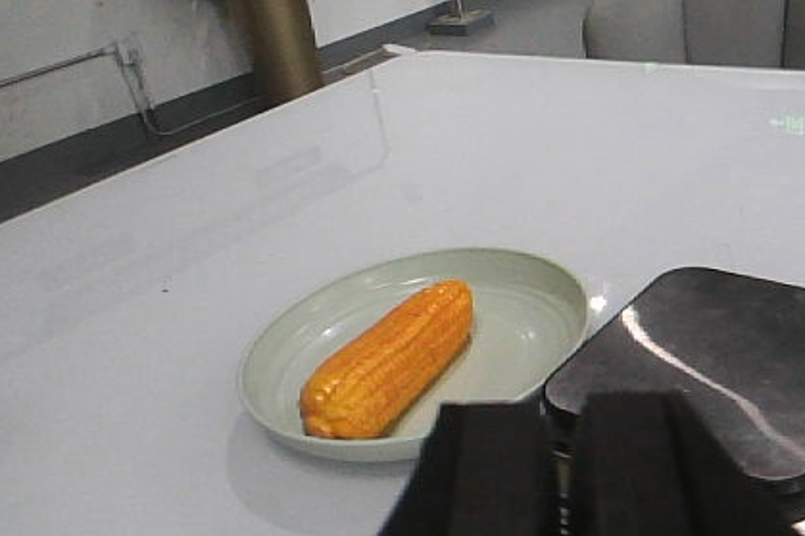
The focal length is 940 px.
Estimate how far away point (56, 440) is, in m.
0.540
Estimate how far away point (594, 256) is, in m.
0.643
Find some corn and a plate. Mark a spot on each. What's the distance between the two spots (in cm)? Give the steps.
Corn: pixel (373, 379), depth ≈ 47.1 cm
Plate: pixel (531, 306), depth ≈ 57.3 cm
Gap in the image plane ≈ 8.1 cm
Depth gap = 57.3 - 47.1 = 10.2 cm
Distance = sqrt(gap in the image plane^2 + depth gap^2) = sqrt(8.1^2 + 10.2^2) = 13.0 cm
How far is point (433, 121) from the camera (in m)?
0.972
